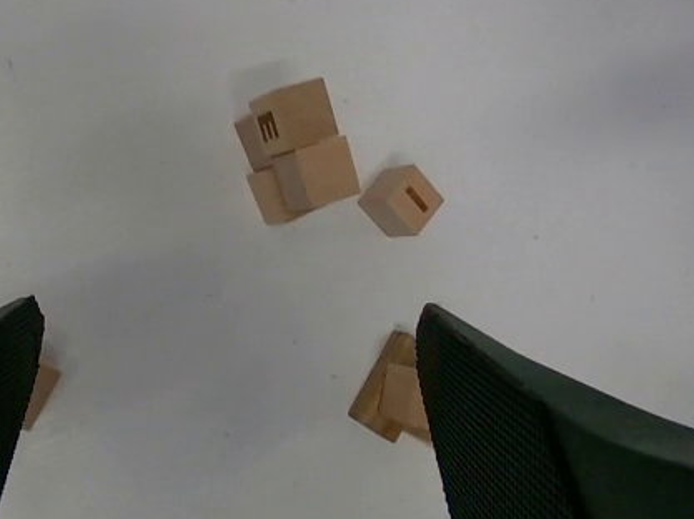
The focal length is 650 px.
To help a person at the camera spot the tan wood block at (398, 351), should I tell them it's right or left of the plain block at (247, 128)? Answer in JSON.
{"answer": "right"}
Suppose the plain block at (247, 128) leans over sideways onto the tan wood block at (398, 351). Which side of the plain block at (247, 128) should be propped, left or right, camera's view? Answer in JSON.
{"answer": "right"}
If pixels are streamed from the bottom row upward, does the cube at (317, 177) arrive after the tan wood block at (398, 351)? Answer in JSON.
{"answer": "yes"}
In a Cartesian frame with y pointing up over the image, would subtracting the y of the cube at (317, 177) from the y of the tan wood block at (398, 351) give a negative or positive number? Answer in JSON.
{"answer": "negative"}
